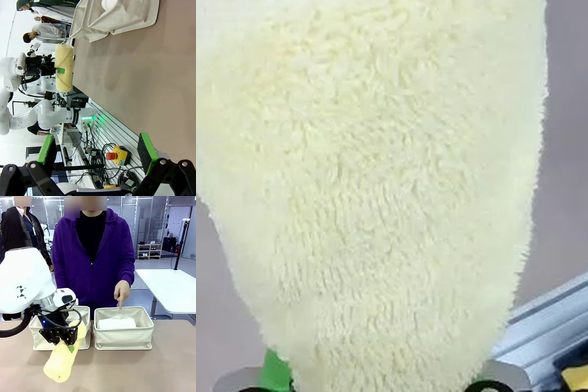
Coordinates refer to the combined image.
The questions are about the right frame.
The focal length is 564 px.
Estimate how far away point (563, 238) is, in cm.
34.8
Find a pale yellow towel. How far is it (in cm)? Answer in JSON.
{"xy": [357, 186], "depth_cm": 8.8}
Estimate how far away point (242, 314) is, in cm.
32.0
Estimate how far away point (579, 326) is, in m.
0.55
